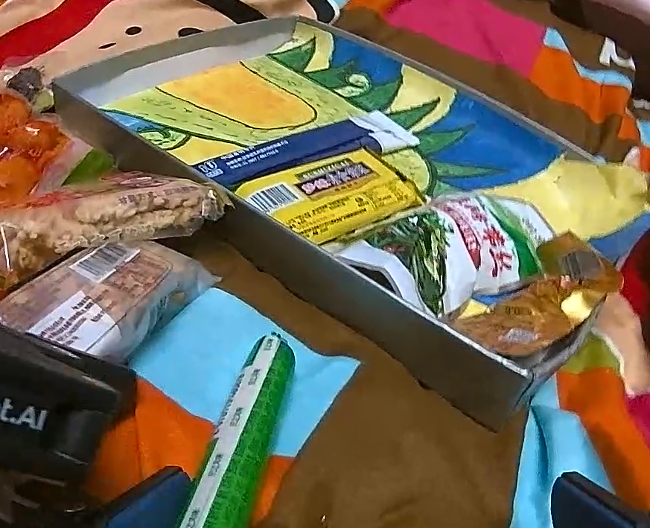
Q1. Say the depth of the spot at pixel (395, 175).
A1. 32.7 centimetres

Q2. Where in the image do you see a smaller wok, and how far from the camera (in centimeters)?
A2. not in view

